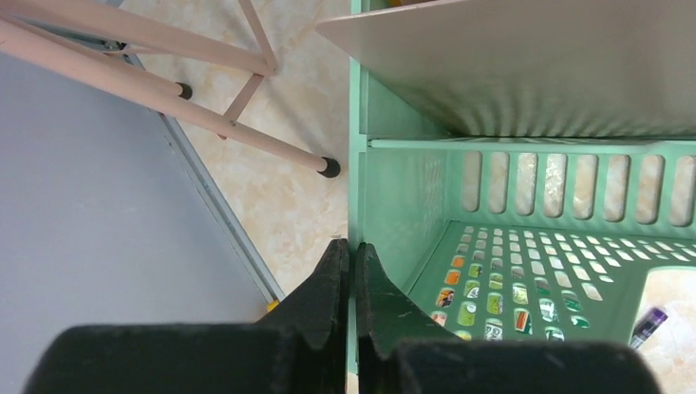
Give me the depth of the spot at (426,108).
20.9 cm
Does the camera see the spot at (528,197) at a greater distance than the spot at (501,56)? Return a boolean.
True
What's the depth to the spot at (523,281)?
23.6 cm
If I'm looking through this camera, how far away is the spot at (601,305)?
20.3 cm
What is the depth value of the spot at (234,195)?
48.3 cm
